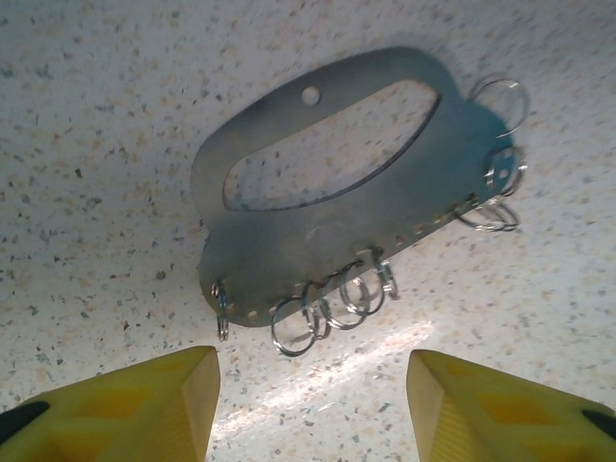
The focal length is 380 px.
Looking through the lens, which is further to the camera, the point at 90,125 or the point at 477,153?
the point at 477,153

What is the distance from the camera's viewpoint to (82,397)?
67mm

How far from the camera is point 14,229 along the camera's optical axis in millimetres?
134

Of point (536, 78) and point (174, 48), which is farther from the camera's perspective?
point (536, 78)

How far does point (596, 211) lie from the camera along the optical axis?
0.185 m

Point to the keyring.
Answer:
(383, 275)

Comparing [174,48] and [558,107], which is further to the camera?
[558,107]

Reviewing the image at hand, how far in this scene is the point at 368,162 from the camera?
0.160 m

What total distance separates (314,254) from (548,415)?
103mm

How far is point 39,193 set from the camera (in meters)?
0.136

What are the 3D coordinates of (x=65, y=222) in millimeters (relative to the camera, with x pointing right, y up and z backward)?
(-90, 3, -138)

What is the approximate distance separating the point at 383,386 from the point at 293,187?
0.312 feet

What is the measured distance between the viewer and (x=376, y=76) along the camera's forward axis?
0.161 meters

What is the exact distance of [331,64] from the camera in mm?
157

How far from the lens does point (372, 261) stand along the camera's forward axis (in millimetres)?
161

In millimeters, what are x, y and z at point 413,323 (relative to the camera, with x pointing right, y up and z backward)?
(47, -41, -166)

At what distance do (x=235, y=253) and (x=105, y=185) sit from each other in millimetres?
55

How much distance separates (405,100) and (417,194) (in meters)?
0.042
